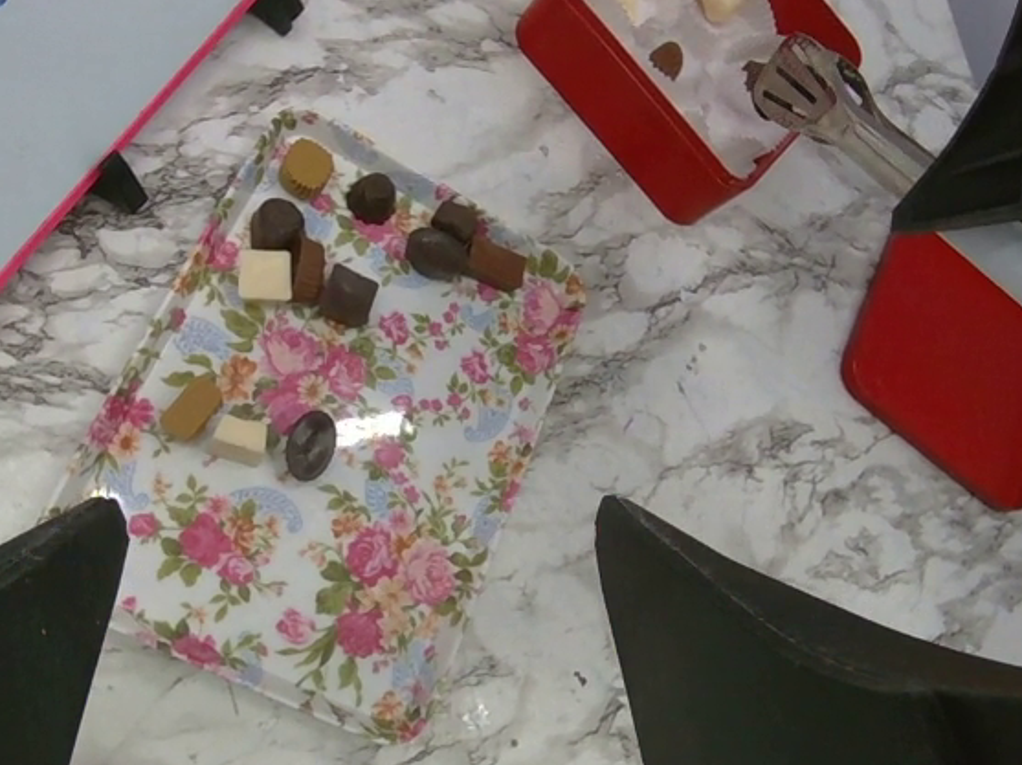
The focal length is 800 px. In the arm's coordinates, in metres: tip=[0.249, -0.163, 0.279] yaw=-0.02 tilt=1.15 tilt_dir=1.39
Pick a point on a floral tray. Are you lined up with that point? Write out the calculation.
Floral tray: pixel (299, 586)
Going straight down, the gripper lands at: (202, 581)
Gap right in the image ≈ 0.049 m
Gap up in the image ≈ -0.001 m
Image right, in the arm's axes = (cos(yaw), sin(yaw)) = (cos(-0.02), sin(-0.02)) = (1.000, -0.020)
Image up, in the arm's axes = (-sin(yaw), cos(yaw)) = (0.020, 1.000)
Move = gap right × image right + gap up × image up = 0.049 × (1.000, -0.020) + (-0.001) × (0.020, 1.000) = (0.049, -0.002) m
Goal = tip + move = (0.249, -0.163) + (0.049, -0.002) = (0.298, -0.165) m
Distance to move = √(0.049² + (-0.002)²) = 0.049 m
Lined up (within 0.02 m)? 0.049 ≥ 0.02, so no
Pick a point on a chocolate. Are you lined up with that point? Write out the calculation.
Chocolate: pixel (369, 197)
Going straight down, the gripper lands at: (202, 581)
Gap right in the image ≈ 0.079 m
Gap up in the image ≈ 0.212 m
Image right, in the arm's axes = (cos(yaw), sin(yaw)) = (cos(-0.02), sin(-0.02)) = (1.000, -0.020)
Image up, in the arm's axes = (-sin(yaw), cos(yaw)) = (0.020, 1.000)
Move = gap right × image right + gap up × image up = 0.079 × (1.000, -0.020) + 0.212 × (0.020, 1.000) = (0.083, 0.210) m
Goal = tip + move = (0.249, -0.163) + (0.083, 0.210) = (0.332, 0.047) m
Distance to move = √(0.083² + 0.210²) = 0.226 m
Lined up (within 0.02 m)? 0.226 ≥ 0.02, so no
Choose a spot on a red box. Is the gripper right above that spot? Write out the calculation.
Red box: pixel (580, 55)
Going straight down, the gripper lands at: (202, 581)
Gap right in the image ≈ 0.211 m
Gap up in the image ≈ 0.324 m
Image right, in the arm's axes = (cos(yaw), sin(yaw)) = (cos(-0.02), sin(-0.02)) = (1.000, -0.020)
Image up, in the arm's axes = (-sin(yaw), cos(yaw)) = (0.020, 1.000)
Move = gap right × image right + gap up × image up = 0.211 × (1.000, -0.020) + 0.324 × (0.020, 1.000) = (0.217, 0.320) m
Goal = tip + move = (0.249, -0.163) + (0.217, 0.320) = (0.466, 0.157) m
Distance to move = √(0.217² + 0.320²) = 0.387 m
Lined up (within 0.02 m)? 0.387 ≥ 0.02, so no
